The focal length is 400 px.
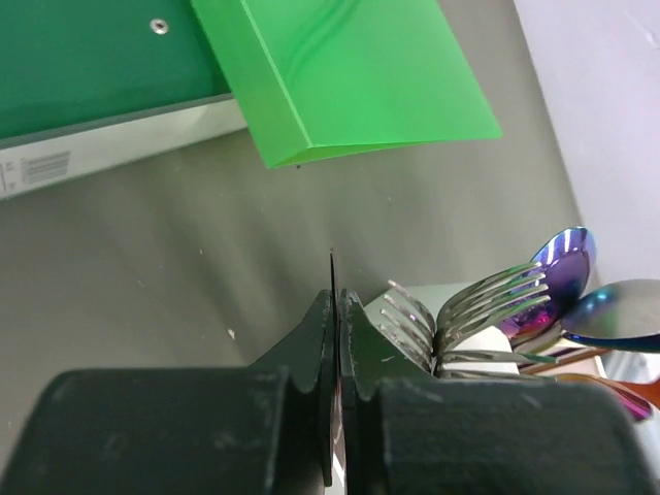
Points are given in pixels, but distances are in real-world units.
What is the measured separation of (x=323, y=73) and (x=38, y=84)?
0.11m

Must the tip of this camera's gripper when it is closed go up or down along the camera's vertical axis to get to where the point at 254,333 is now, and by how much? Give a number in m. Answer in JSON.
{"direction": "down", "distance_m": 0.033}

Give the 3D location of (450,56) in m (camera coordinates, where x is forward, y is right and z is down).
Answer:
(0.303, 0.087, -0.146)

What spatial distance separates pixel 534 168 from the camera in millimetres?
493

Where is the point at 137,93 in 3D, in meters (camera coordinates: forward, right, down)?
(0.149, -0.074, -0.058)

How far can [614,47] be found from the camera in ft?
1.64

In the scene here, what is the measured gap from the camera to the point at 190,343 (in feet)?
0.73

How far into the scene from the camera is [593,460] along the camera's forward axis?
29 millimetres

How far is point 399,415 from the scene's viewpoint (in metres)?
0.03

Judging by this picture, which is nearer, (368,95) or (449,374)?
(449,374)

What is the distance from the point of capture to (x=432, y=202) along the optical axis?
36.4cm

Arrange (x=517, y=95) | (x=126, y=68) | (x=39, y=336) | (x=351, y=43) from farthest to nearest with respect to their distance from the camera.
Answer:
(x=517, y=95) > (x=351, y=43) > (x=39, y=336) > (x=126, y=68)

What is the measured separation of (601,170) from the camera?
0.56 m

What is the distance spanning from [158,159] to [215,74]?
0.08 m

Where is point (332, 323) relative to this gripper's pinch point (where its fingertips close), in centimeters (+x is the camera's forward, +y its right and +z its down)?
(-3.9, -0.2, 0.1)

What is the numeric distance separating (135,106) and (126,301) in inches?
4.04

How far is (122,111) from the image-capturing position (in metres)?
0.15

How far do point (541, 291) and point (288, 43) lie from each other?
0.14 metres

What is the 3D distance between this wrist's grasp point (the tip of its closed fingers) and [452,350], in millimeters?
56

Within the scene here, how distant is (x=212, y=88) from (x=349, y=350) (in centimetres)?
13.1

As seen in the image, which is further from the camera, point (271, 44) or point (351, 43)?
point (351, 43)

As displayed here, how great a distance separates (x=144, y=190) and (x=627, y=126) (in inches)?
23.18

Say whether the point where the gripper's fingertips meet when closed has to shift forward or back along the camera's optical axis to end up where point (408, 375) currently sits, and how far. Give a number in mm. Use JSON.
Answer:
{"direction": "back", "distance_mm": 115}

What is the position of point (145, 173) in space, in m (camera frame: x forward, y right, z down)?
(0.217, -0.103, -0.040)

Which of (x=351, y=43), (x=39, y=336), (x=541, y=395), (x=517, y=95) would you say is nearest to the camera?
(x=541, y=395)

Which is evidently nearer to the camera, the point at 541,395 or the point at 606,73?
the point at 541,395

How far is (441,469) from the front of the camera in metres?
0.03
